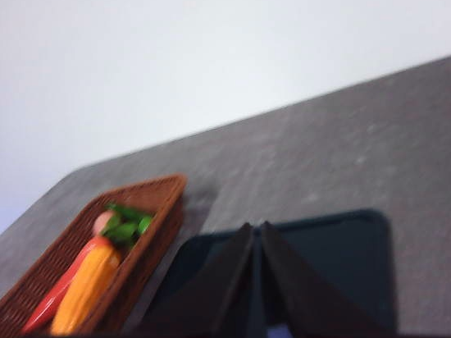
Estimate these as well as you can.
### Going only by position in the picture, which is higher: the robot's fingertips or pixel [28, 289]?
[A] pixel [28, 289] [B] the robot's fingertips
[B] the robot's fingertips

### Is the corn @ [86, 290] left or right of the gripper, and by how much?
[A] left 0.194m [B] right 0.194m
[A] left 0.194m

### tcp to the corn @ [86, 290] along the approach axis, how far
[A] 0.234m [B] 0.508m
[A] 0.234m

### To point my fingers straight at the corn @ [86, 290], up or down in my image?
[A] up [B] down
[B] down

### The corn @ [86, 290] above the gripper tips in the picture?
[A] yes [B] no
[B] no

